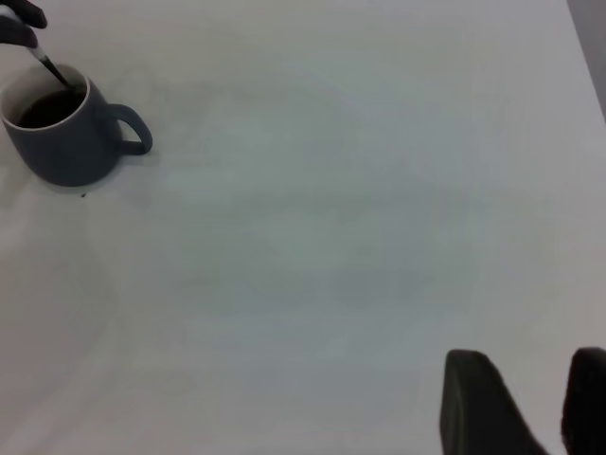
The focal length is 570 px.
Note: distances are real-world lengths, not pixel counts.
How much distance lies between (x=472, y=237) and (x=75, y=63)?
466 mm

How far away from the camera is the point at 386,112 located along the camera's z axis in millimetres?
607

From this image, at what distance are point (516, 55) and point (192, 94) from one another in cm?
35.9

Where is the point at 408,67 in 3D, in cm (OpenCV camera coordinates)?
(12.2, -18.1, 63.8)

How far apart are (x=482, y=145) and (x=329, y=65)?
0.188 m

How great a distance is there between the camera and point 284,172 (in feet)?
1.870

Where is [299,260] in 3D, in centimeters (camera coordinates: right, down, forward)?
(0.2, 2.5, 52.2)

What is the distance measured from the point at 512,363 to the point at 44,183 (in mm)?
459

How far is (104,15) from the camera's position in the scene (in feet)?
2.253

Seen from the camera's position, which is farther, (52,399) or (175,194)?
(175,194)

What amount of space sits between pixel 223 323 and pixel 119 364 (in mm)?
90

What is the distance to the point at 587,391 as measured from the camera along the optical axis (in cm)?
11.8

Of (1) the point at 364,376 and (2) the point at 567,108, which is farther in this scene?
(2) the point at 567,108

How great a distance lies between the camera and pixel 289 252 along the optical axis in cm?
52.6

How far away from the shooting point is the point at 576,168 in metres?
0.567

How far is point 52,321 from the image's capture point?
1.627ft

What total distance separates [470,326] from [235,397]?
0.204 metres

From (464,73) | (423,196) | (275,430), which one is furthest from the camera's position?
(464,73)

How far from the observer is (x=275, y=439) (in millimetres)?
445

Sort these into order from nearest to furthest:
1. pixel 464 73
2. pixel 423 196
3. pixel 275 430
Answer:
pixel 275 430 < pixel 423 196 < pixel 464 73

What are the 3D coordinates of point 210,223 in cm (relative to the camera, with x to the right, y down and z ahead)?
(-8.2, -0.9, 54.3)

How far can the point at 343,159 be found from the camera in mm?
577

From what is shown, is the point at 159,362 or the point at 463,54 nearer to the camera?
the point at 159,362
